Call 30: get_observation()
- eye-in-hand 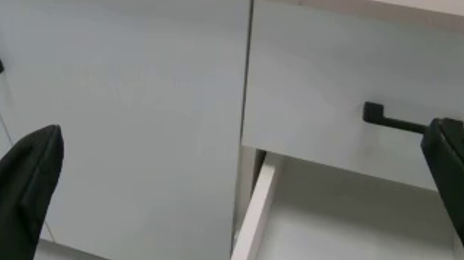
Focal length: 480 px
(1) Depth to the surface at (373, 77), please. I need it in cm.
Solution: 51.4
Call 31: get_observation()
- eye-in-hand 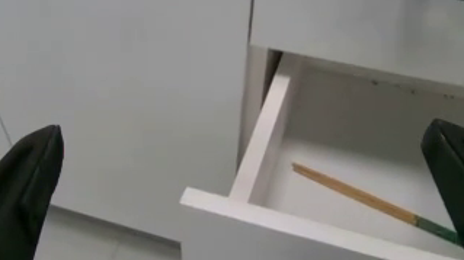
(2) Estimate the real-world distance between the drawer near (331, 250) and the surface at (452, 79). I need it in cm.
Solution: 24.0
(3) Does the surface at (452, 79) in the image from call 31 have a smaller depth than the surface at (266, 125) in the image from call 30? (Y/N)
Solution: Y
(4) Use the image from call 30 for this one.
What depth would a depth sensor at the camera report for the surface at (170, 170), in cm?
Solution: 70.4
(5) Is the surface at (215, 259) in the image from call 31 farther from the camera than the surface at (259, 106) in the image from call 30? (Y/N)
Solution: N
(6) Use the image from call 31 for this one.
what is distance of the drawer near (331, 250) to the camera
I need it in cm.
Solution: 35.5
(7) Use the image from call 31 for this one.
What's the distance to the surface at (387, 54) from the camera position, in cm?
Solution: 48.7
